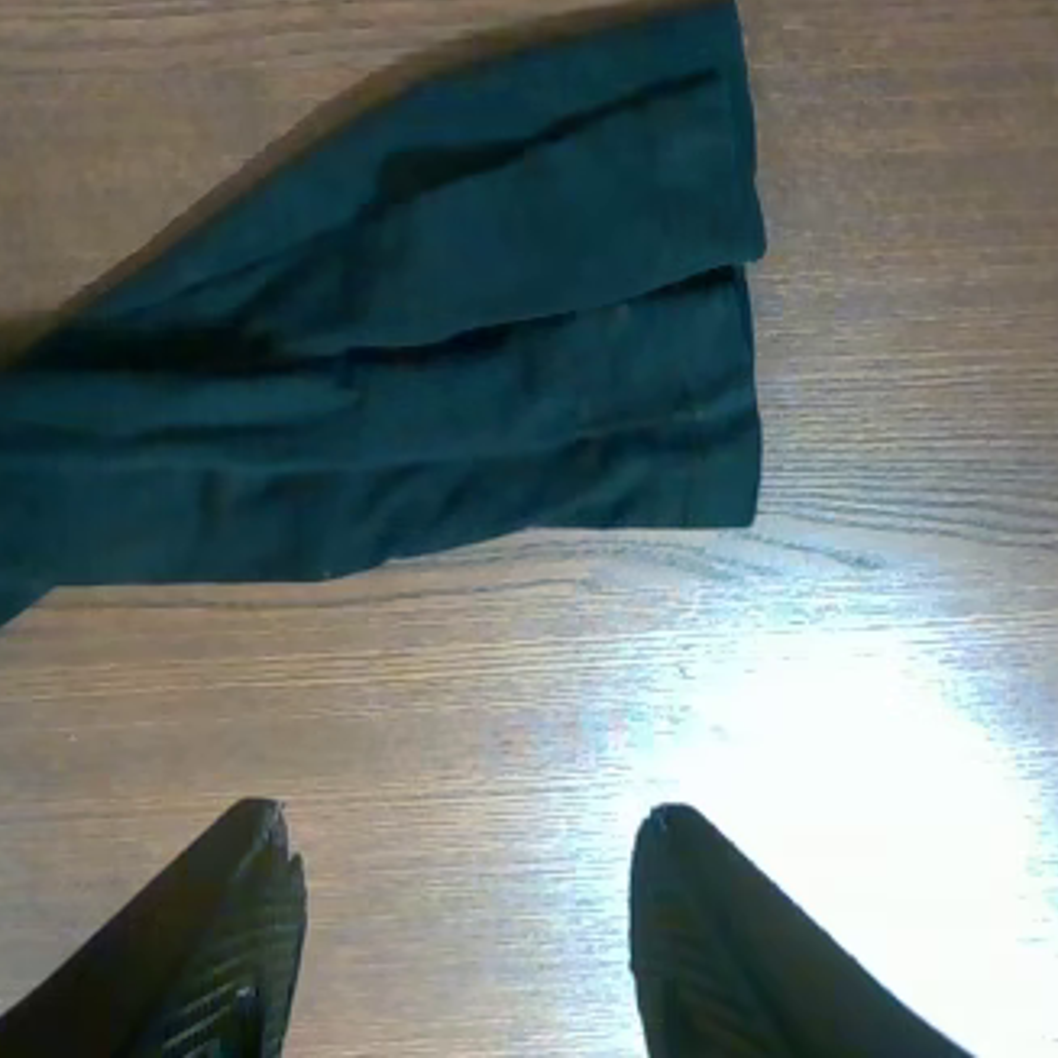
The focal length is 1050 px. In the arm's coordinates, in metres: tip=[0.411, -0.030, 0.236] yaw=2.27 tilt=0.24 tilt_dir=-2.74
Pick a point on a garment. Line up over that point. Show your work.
Garment: at (425, 363)
Spot straight below the gripper: (412, 439)
Error right in the picture ≈ 0.004 m
Error up in the picture ≈ 0.023 m
Picture right, in the arm's axes = (cos(yaw), sin(yaw)) = (cos(2.27), sin(2.27)) = (-0.644, 0.765)
Picture up, in the arm's axes = (-sin(yaw), cos(yaw)) = (-0.765, -0.644)
Move = error right · picture right + error up · picture up = 0.004 · (-0.644, 0.765) + 0.023 · (-0.765, -0.644) = (-0.020, -0.012) m
Goal = tip + move = (0.411, -0.030) + (-0.020, -0.012) = (0.391, -0.042) m
Distance to move = √((-0.020)² + (-0.012)²) = 0.023 m
Lined up before the move (within 0.02 m)? 0.023 ≥ 0.02, so no
